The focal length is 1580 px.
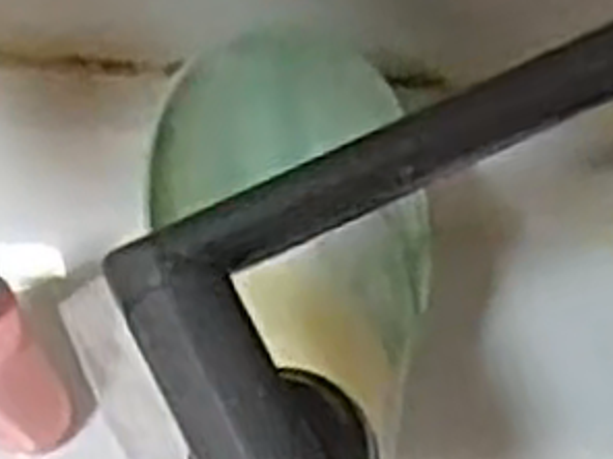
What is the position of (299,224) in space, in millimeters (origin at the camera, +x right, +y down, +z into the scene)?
(-2, -1, 382)

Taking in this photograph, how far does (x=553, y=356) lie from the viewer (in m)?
0.548

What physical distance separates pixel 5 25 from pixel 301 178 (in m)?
0.189

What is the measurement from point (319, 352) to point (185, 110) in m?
0.085

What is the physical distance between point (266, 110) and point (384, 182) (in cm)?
11.6

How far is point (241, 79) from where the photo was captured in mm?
487

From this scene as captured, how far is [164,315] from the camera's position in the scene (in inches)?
14.48

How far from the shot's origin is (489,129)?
1.240 ft

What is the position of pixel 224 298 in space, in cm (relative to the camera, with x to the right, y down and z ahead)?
(-1.9, 1.7, 37.6)

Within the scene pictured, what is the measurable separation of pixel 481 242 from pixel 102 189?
0.132m

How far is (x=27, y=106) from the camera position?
54.4cm

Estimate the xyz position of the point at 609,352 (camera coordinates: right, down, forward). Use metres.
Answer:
(0.107, 0.043, 0.548)

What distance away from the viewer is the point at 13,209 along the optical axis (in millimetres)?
545

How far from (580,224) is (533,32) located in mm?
85

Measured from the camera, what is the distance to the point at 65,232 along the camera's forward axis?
1.786ft

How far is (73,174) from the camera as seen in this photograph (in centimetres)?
54.6

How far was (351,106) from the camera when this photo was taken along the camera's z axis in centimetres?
48.7
